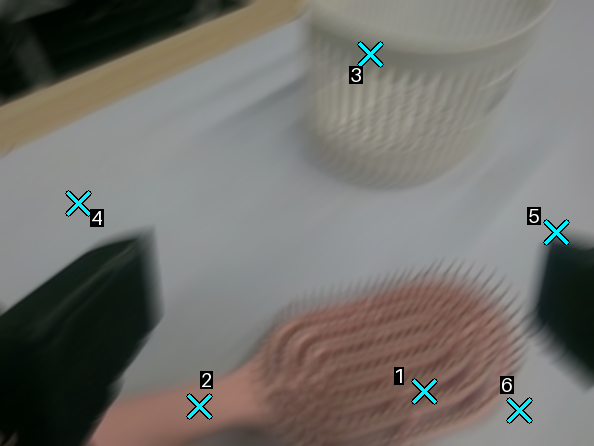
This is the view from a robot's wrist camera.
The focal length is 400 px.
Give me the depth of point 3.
0.203 m or so.
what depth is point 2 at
Roughly 0.170 m.
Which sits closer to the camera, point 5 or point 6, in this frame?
Point 6 sits closer.
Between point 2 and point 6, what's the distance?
roughly 0.148 m
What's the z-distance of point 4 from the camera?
0.259 m, roughly.
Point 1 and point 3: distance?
It comes to 0.166 m.
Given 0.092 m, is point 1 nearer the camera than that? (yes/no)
No
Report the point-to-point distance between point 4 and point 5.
Estimated: 0.305 m.
